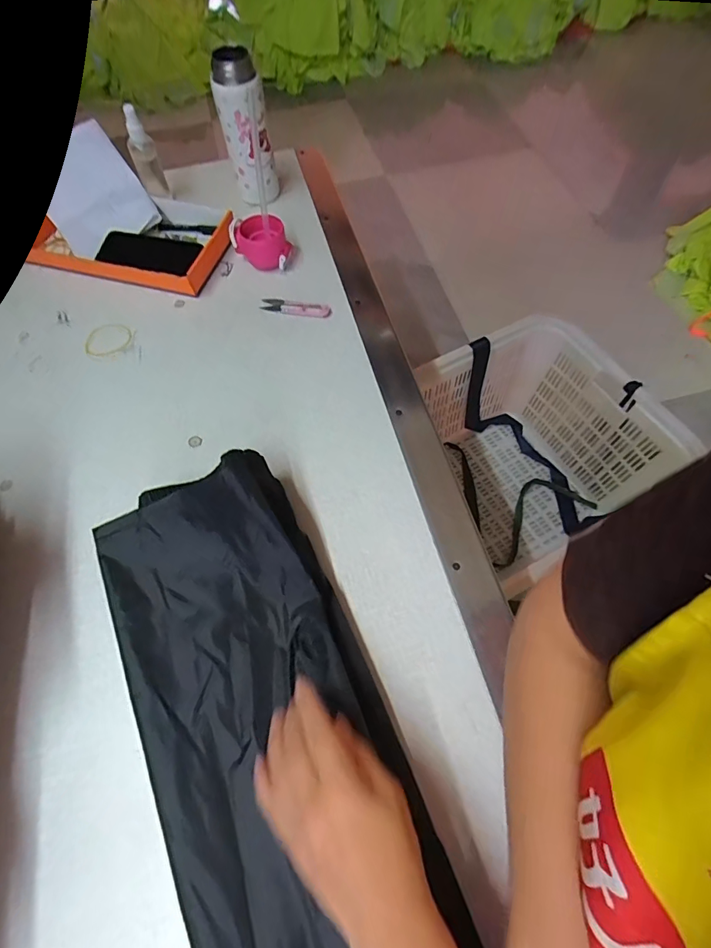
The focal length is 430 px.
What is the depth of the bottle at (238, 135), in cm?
65.2
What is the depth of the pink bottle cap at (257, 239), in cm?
64.2
